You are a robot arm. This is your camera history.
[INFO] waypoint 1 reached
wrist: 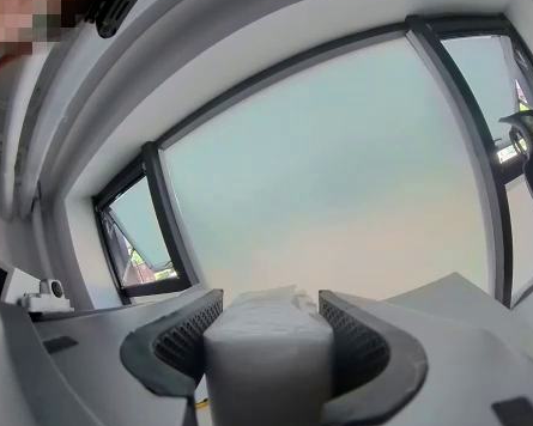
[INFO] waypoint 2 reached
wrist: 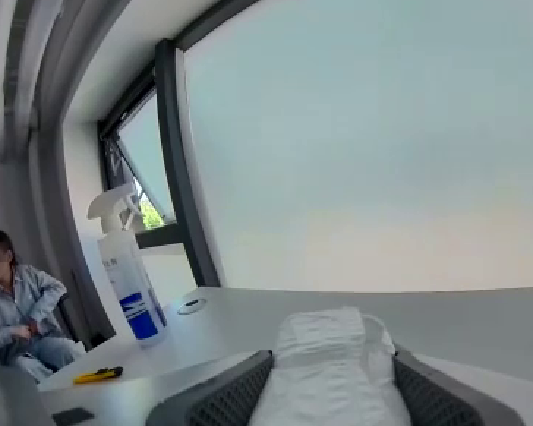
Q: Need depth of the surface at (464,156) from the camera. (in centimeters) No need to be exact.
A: 44
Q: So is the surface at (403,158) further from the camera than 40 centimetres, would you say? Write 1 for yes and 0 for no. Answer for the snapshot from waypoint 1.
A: 1
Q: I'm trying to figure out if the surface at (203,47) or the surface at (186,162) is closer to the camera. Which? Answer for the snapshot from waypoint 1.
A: surface at (203,47)
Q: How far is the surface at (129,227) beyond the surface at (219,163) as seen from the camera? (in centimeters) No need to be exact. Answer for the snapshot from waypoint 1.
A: 44
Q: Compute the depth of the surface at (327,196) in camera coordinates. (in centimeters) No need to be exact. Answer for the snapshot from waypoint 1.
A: 80
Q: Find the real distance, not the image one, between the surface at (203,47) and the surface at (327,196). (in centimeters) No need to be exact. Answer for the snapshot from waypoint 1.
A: 81
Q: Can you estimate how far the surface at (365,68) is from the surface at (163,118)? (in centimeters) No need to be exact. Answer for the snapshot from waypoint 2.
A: 83
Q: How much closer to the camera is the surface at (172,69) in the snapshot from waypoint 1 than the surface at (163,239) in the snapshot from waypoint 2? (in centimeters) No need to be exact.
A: 63
